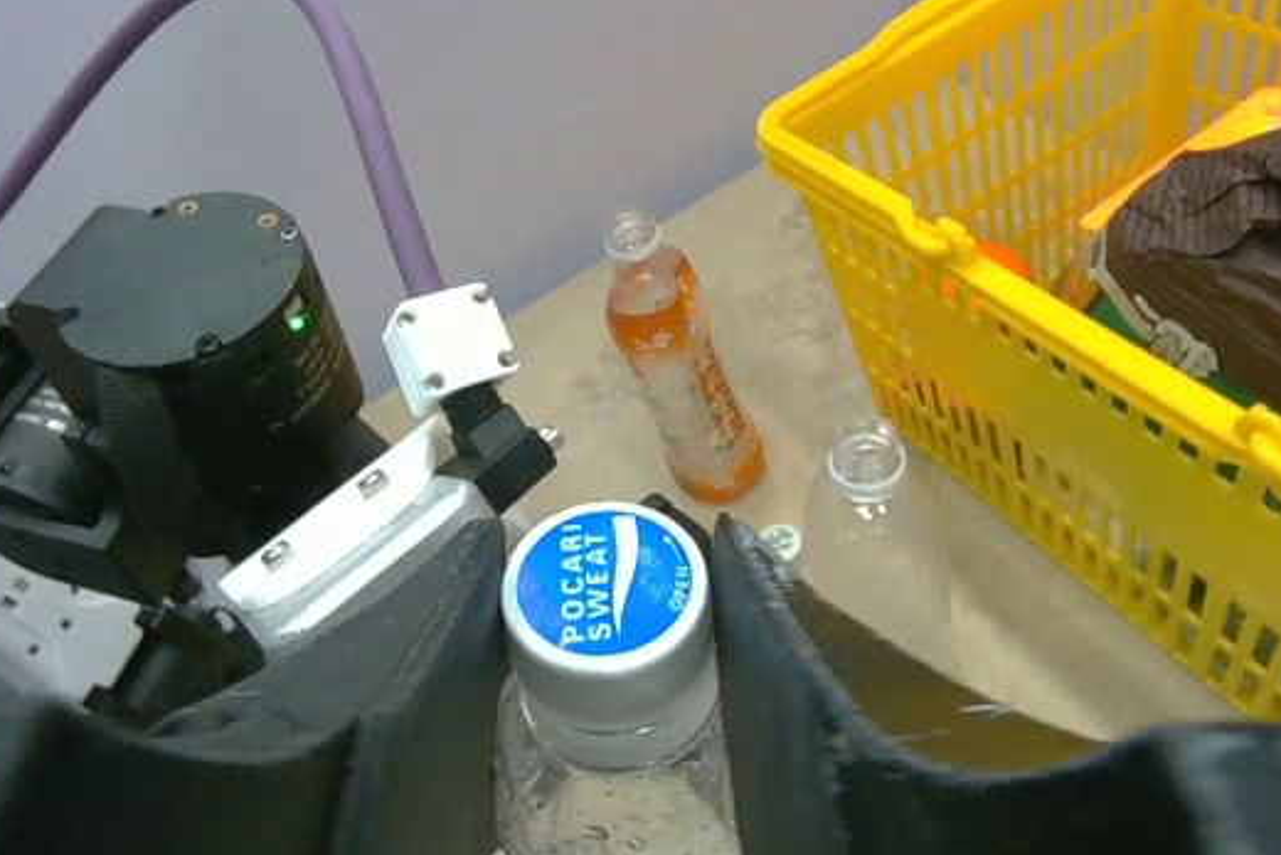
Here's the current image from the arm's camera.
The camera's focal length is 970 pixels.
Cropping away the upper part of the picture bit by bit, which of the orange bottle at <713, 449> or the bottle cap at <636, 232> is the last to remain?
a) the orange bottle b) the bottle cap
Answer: a) the orange bottle
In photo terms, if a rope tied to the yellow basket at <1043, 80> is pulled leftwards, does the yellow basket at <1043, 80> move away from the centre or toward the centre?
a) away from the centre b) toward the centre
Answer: b) toward the centre
